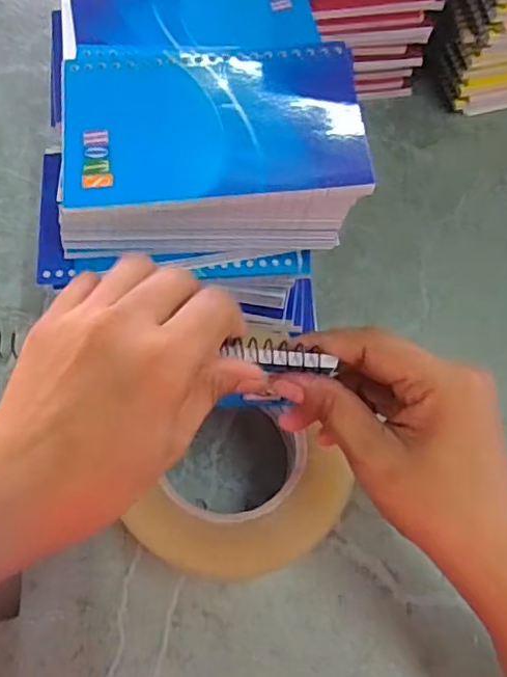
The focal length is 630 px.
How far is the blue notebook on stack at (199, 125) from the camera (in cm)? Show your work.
Endpoints: (63, 131), (363, 117)
Physical size ≈ 13.3 cm
Size in the image = √((363 − 63)² + (131 − 117)²) = 300 px
Distance from the camera = focal length × physical size ÷ size in the image = 630 × 13.3 ÷ 300 = 27.9 cm
